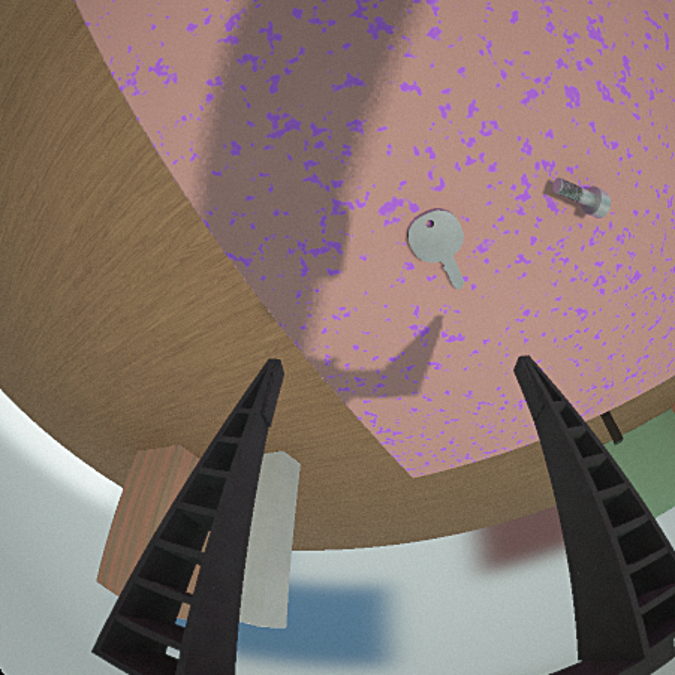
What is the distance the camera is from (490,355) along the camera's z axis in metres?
0.18

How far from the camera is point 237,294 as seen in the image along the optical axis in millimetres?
1100

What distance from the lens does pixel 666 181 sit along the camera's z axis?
0.09 metres

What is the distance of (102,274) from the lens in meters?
1.07

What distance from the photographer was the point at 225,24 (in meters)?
0.08

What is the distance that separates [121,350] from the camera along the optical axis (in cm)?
136.8

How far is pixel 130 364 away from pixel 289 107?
1.73 metres

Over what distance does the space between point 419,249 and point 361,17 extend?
0.11 meters

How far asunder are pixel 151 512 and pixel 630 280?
2348 mm

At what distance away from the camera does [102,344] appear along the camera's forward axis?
4.447ft

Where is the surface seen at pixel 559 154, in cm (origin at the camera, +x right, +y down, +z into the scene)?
(10.0, -8.3, 10.0)

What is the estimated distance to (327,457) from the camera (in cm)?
187.9

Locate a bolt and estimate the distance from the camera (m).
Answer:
(591, 199), 0.101 m

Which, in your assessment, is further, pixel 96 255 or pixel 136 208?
pixel 96 255

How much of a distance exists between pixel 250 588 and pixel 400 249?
181.1 cm

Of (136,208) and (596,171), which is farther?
(136,208)

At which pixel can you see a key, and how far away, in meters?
[437,241], 0.134 meters

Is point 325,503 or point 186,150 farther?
point 325,503

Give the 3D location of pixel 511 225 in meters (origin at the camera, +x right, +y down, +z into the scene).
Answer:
(0.083, -0.054, 0.128)
